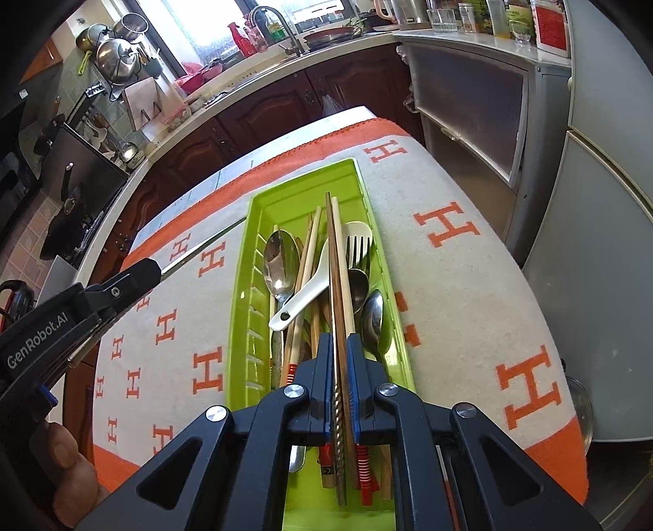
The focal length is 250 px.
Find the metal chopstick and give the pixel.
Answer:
[197, 248]

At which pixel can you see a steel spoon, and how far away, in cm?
(280, 262), 21.2 cm

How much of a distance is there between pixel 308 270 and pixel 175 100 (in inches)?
58.96

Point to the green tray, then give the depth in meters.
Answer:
(241, 294), 0.188 meters

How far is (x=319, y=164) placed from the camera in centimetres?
32.4

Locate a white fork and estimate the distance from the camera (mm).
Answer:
(358, 263), 187 mm

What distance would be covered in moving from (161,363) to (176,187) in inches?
38.06

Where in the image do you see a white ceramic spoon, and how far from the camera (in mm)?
(310, 290), 186 mm

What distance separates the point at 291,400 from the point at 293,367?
0.095 m

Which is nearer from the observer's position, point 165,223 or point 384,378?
point 384,378

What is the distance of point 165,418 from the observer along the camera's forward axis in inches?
7.93

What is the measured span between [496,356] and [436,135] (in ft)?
3.024

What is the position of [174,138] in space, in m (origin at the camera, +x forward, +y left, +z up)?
(0.715, 0.646, 0.564)

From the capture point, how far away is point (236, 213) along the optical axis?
1.099ft

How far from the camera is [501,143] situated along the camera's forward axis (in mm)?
428

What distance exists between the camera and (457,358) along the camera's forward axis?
5.88 inches

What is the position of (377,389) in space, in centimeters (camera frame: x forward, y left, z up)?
(8.1, -1.4, -3.8)

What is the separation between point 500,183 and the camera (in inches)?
20.34

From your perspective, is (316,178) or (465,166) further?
(465,166)

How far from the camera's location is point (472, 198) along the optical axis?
72.9 centimetres

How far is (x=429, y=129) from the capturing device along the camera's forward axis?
0.815 m

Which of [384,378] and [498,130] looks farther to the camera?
[498,130]
